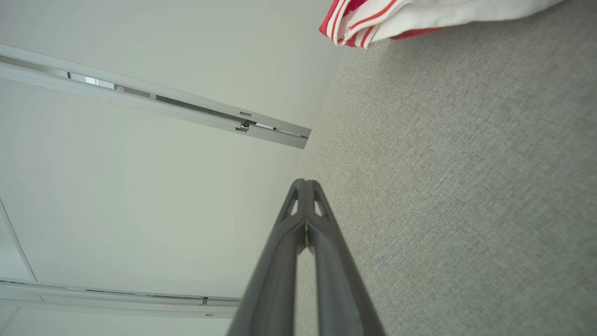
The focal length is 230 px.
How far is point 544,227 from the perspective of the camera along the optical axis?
0.316 feet

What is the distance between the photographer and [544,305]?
91 mm

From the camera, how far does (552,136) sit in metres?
0.099

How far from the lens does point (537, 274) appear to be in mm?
96

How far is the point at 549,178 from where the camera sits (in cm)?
9.8
